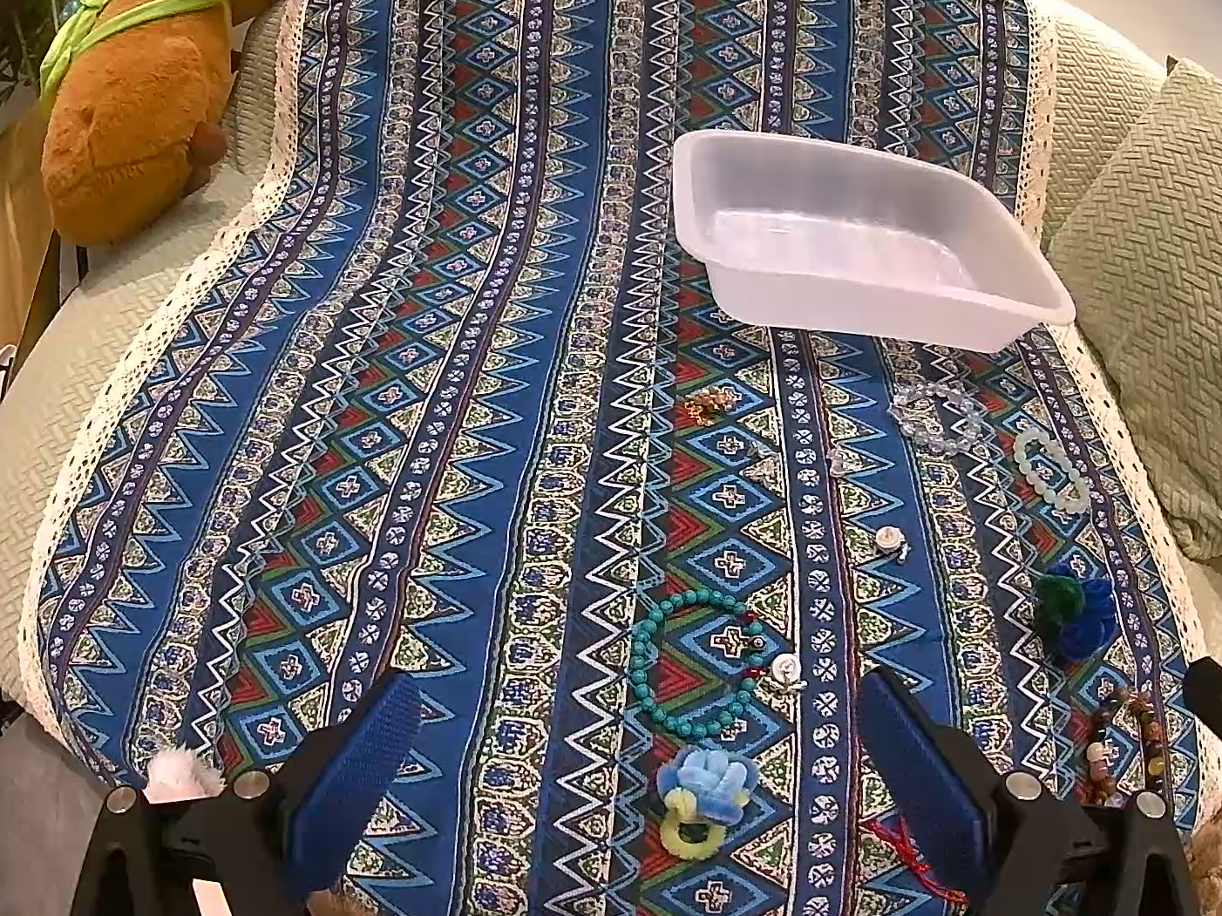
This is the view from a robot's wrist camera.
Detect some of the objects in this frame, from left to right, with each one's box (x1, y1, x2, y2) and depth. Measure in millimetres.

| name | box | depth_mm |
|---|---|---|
| turquoise bead bracelet | [628, 588, 769, 741] | 221 |
| blue fluffy flower | [656, 746, 757, 826] | 172 |
| white plastic bin | [673, 130, 1075, 352] | 385 |
| small white round charm | [769, 653, 802, 685] | 211 |
| red string bracelet | [866, 816, 968, 906] | 171 |
| small white round charm | [874, 526, 907, 555] | 239 |
| clear bead bracelet | [887, 381, 986, 457] | 272 |

